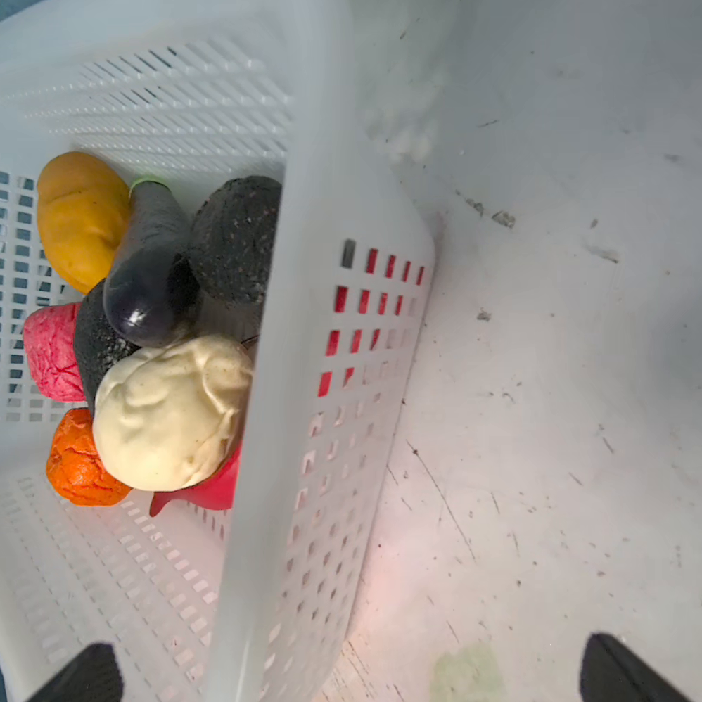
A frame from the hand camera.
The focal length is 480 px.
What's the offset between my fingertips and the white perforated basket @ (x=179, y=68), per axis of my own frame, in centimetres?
left by 4.7 centimetres, up by 10.4 centimetres, forward by 10.7 centimetres
